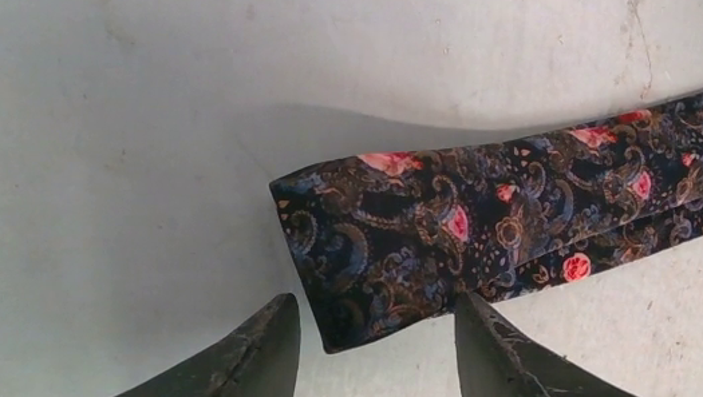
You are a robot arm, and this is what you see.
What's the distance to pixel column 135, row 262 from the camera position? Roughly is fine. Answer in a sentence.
From the viewpoint of this photo, pixel column 135, row 262 is 14 centimetres away.
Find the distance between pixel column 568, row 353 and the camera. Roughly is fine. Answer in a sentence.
The depth of pixel column 568, row 353 is 20 centimetres.
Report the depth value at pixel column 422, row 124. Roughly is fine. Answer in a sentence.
Pixel column 422, row 124 is at a depth of 17 centimetres.
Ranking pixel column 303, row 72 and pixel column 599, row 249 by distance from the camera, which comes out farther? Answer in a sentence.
Of pixel column 303, row 72 and pixel column 599, row 249, the more remote from the camera is pixel column 599, row 249.
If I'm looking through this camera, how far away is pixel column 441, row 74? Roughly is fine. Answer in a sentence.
Relative to the camera, pixel column 441, row 74 sits at a depth of 17 centimetres.
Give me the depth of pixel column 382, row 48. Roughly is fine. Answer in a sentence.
The camera is separated from pixel column 382, row 48 by 16 centimetres.
